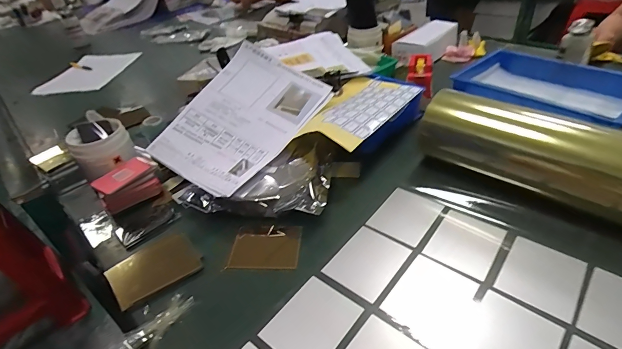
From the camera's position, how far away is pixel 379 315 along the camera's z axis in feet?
1.35

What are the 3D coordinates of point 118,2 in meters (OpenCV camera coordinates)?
(-1.013, -0.908, 1.844)

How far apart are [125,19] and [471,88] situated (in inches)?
60.93

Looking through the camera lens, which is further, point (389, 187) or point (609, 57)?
point (609, 57)

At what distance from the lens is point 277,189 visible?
0.54 m

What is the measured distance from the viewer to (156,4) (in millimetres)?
1590

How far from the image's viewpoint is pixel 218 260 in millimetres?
490

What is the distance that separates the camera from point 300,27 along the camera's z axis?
3.332 feet

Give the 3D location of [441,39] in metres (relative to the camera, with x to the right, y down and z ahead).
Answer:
(0.356, -0.369, 0.953)

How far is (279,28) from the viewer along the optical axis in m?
1.09

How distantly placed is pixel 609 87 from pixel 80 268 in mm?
1107

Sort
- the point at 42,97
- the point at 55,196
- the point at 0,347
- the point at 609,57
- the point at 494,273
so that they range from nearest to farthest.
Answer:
1. the point at 494,273
2. the point at 55,196
3. the point at 609,57
4. the point at 42,97
5. the point at 0,347

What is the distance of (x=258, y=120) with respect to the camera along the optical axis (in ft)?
2.07

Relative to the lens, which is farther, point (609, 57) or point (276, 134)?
point (609, 57)

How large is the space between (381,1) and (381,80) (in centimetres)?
47.6

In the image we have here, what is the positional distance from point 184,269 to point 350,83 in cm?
50.0

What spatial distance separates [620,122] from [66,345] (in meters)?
1.67

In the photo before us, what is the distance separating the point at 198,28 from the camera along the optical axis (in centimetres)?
136.3

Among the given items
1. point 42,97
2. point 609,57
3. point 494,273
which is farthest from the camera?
point 42,97

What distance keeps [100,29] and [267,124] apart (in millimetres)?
1483

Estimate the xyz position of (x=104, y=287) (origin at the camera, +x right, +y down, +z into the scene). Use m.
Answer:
(-0.428, 0.235, 0.726)

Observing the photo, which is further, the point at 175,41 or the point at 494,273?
the point at 175,41

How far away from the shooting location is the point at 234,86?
66.6 centimetres
